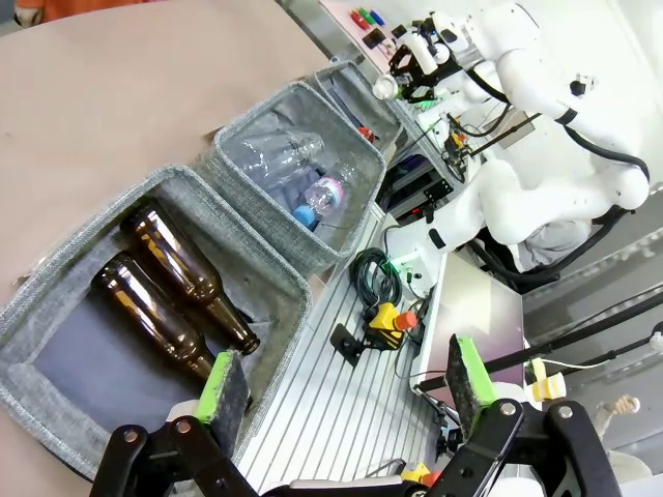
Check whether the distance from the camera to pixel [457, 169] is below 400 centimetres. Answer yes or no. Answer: Yes.
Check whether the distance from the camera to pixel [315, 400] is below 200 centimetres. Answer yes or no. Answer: Yes.
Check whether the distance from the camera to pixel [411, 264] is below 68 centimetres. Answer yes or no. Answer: No.
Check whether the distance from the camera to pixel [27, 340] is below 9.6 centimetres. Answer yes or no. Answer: No.
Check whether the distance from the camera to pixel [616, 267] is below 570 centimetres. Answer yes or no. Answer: Yes.
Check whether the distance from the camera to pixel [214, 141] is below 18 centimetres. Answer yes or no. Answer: No.
